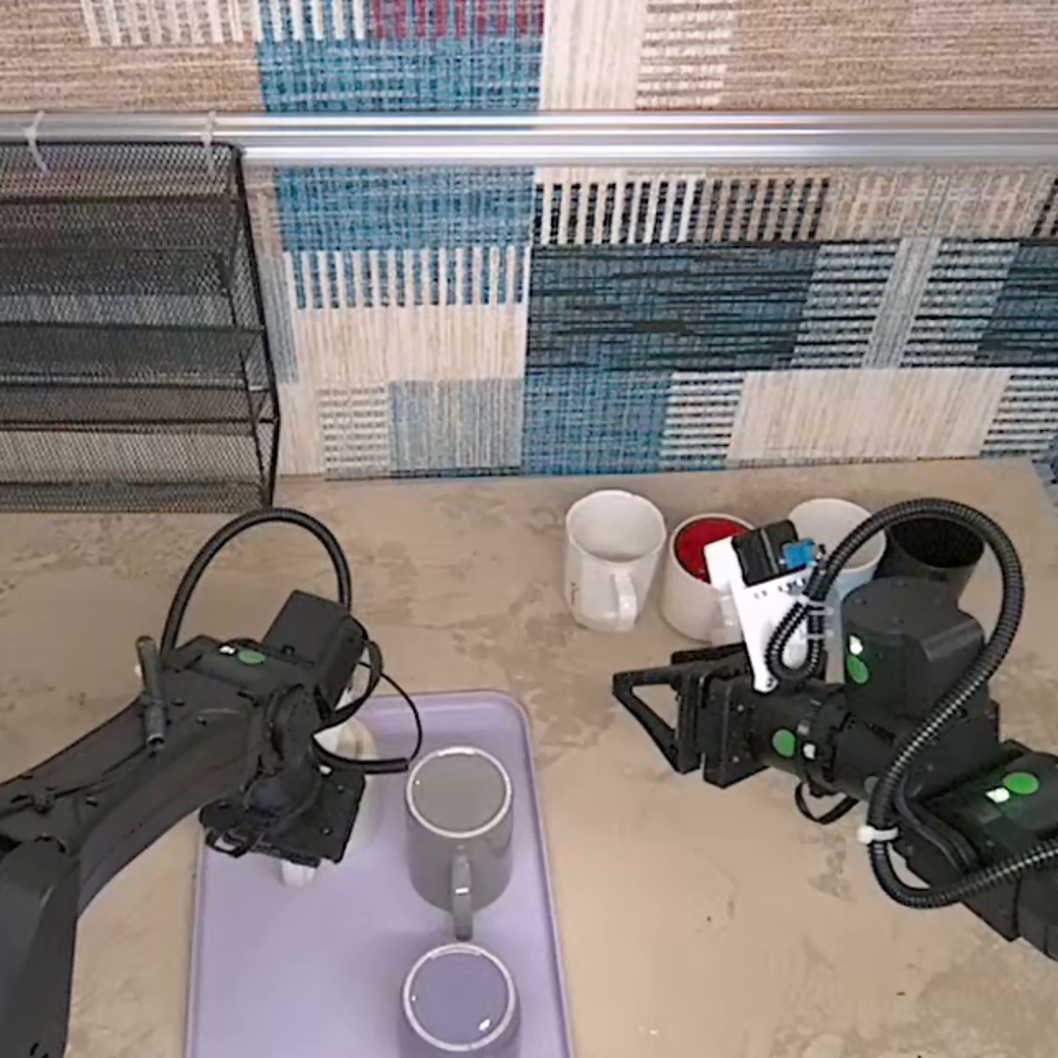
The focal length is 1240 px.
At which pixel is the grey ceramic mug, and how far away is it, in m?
(458, 796), 0.881 m
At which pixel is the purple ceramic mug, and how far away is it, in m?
(461, 1009), 0.809 m
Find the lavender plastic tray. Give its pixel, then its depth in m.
(294, 988), 0.929 m
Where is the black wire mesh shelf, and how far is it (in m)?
(18, 328), 1.128 m
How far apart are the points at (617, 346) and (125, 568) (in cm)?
50.6
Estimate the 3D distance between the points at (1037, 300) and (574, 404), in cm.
42.7
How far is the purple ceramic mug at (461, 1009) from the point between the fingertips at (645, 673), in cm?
24.9
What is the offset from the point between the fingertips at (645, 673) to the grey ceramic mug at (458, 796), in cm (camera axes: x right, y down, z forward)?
-12.0, 9.1, 7.7
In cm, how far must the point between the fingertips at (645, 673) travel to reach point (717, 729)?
10.5
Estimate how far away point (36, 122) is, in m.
0.95
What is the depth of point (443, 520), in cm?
120.4
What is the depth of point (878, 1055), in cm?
88.0
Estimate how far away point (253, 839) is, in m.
0.81
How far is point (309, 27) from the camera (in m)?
0.91
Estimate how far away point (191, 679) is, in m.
0.67
